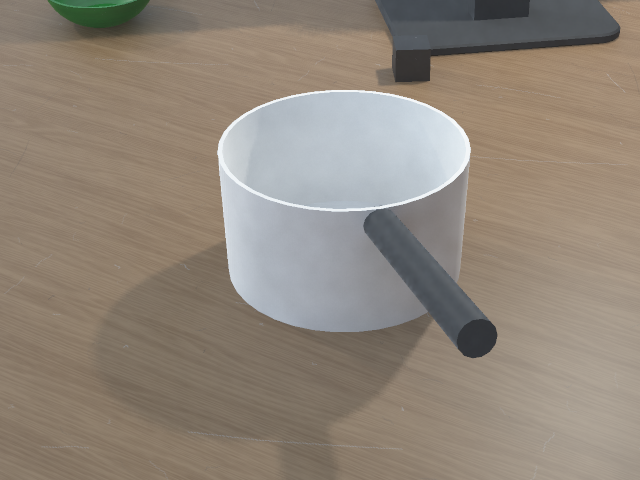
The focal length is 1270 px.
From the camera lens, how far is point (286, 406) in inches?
30.48

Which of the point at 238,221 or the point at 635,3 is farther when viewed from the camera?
the point at 635,3

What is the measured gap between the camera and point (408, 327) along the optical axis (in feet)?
2.76

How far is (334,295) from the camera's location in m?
0.82

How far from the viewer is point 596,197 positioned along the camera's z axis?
977mm

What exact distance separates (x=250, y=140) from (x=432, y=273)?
258 millimetres

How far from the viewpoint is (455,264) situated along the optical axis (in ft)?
2.84

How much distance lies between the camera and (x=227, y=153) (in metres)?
0.87

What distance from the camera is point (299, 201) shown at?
0.96 m

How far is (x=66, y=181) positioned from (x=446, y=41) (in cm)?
40.1

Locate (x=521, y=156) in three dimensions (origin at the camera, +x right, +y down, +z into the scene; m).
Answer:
(0.164, -0.068, 1.033)

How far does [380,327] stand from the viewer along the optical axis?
2.750 ft

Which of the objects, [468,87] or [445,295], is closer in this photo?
[445,295]

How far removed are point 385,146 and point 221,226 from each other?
13.6cm

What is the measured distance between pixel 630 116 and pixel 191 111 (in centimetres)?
38.0

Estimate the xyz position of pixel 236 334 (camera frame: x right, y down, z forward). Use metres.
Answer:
(-0.055, 0.062, 0.836)

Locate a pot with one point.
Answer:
(340, 246)

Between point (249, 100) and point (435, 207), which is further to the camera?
point (249, 100)
